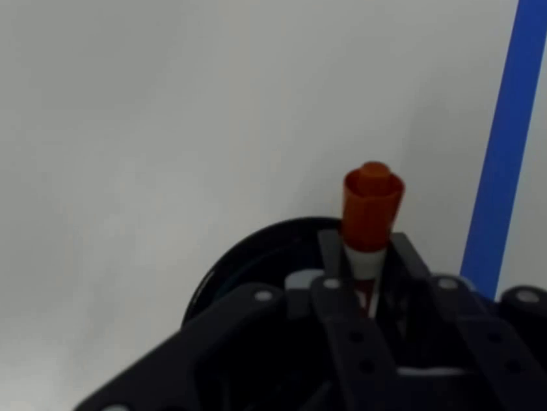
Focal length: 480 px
<question>Which is the more faraway one, the spot at pixel (427, 126) or the spot at pixel (469, 309)?</question>
<answer>spot at pixel (427, 126)</answer>
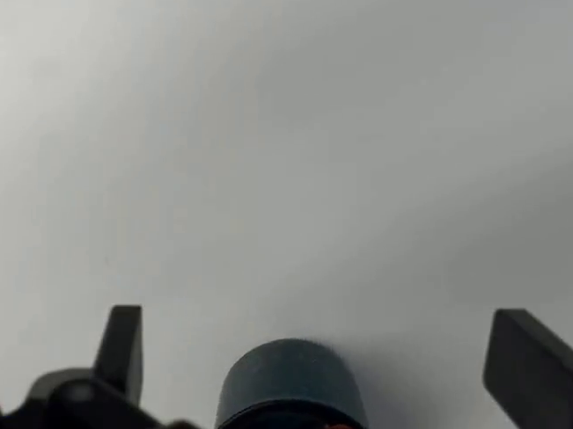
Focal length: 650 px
<question>Which is the more faraway one, the spot at pixel (138, 18) or the spot at pixel (388, 382)?</question>
<answer>spot at pixel (388, 382)</answer>
